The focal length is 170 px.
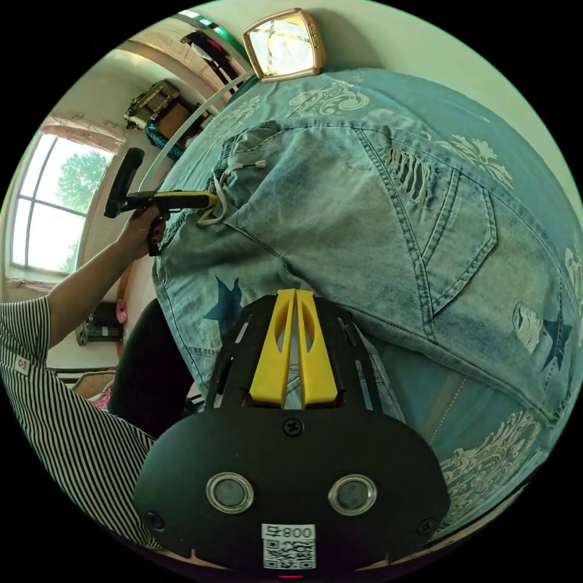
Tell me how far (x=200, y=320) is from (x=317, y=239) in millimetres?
232

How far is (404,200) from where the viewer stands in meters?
0.161

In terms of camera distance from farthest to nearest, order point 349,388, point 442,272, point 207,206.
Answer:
point 207,206, point 442,272, point 349,388

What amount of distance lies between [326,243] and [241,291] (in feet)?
0.440

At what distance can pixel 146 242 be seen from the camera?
0.232 meters

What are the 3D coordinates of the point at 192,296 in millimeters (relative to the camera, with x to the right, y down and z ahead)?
(-190, 0, 287)

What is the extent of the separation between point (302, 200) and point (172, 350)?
389 mm

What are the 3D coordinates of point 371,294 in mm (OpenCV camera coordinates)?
(83, -1, 169)

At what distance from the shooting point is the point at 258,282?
8.66 inches

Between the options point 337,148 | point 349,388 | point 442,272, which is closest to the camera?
point 349,388

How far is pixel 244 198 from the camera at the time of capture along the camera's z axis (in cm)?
25.5

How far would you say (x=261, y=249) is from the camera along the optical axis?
8.85 inches

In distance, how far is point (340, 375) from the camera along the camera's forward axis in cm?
6.6

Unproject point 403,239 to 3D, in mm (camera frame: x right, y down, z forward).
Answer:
(123, -63, 160)

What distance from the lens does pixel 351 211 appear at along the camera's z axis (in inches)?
7.26

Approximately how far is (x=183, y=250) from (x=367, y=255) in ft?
1.001

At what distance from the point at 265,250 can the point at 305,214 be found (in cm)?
7.1

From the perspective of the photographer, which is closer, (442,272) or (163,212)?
(442,272)

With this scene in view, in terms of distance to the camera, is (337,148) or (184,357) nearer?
(337,148)

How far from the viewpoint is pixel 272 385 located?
0.204 ft

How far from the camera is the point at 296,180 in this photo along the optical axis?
21.5 centimetres

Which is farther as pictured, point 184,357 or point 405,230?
point 184,357

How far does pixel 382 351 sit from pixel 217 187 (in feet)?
1.260
